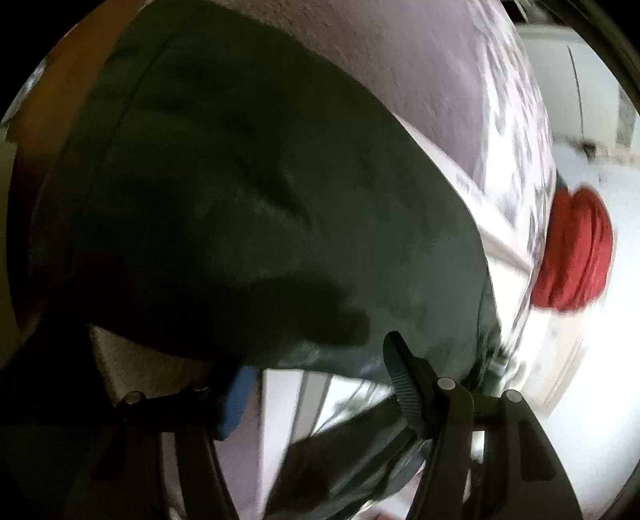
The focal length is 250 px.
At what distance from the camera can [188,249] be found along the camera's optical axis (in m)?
0.072

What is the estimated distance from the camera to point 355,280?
0.125 metres

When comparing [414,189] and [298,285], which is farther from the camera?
[414,189]

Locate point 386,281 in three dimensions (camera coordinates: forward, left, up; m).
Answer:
(0.141, -0.038, -0.005)

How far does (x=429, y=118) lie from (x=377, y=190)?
99 millimetres

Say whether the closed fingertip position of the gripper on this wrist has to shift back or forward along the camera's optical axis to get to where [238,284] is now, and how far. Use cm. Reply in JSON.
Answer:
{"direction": "back", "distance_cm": 4.4}

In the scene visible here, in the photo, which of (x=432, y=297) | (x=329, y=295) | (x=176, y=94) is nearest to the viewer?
(x=176, y=94)

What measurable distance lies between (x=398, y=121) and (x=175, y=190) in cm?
12.5

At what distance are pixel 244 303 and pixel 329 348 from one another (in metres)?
0.056

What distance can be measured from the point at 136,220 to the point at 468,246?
0.837ft

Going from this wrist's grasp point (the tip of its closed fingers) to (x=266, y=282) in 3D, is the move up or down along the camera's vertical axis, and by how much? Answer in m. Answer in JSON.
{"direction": "up", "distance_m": 0.031}

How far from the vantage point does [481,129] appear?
206mm

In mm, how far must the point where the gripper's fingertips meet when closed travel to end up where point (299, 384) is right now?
34

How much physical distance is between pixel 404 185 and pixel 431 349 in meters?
0.160

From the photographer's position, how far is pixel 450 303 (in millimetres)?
210

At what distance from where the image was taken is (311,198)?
9.8 cm

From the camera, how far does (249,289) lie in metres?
0.090

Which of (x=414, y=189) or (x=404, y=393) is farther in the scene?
(x=414, y=189)

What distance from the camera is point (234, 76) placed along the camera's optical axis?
6.6 centimetres

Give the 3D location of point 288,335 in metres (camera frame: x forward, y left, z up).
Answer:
(0.107, 0.015, -0.028)

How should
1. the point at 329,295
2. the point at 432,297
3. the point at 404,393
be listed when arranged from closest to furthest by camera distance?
the point at 404,393
the point at 329,295
the point at 432,297

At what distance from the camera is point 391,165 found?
0.125 meters

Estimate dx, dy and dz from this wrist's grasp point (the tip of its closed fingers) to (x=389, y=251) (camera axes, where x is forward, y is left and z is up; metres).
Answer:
(0.006, -0.038, 0.047)

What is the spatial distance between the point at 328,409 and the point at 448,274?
0.481 ft

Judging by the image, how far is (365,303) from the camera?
13.4 centimetres

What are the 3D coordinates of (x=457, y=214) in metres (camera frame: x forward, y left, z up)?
(0.189, -0.119, 0.051)
